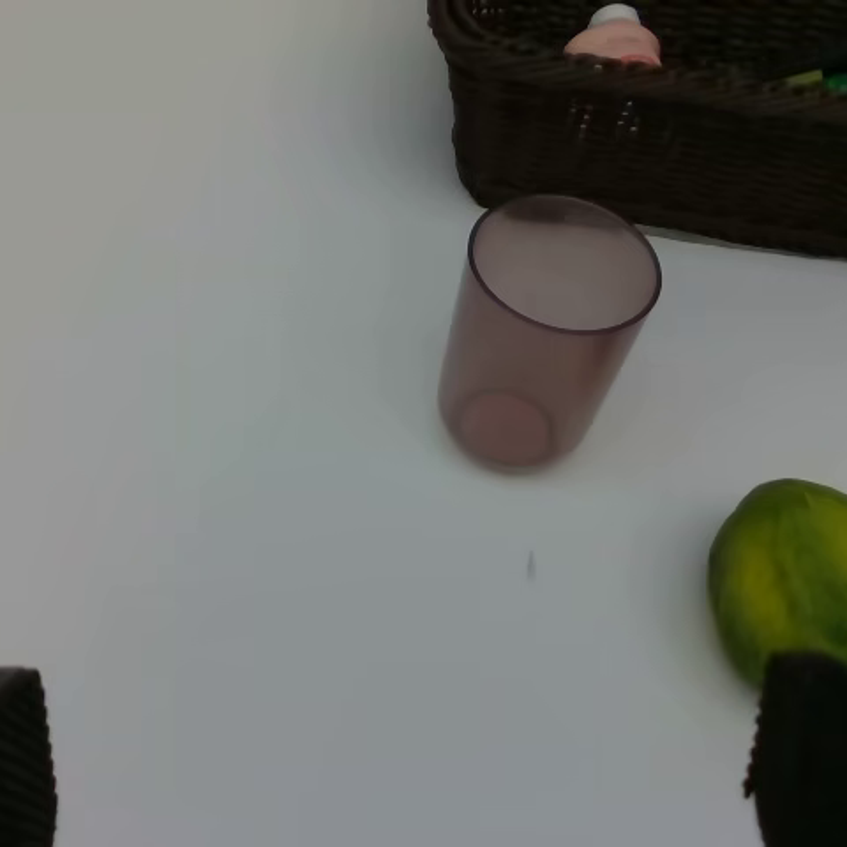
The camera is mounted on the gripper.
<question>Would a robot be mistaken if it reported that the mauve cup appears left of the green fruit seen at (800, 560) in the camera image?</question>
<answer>No</answer>
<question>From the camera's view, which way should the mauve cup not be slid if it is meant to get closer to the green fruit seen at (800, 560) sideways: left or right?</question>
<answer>Left</answer>
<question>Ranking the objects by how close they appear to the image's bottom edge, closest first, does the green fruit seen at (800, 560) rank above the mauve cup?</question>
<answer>Yes</answer>
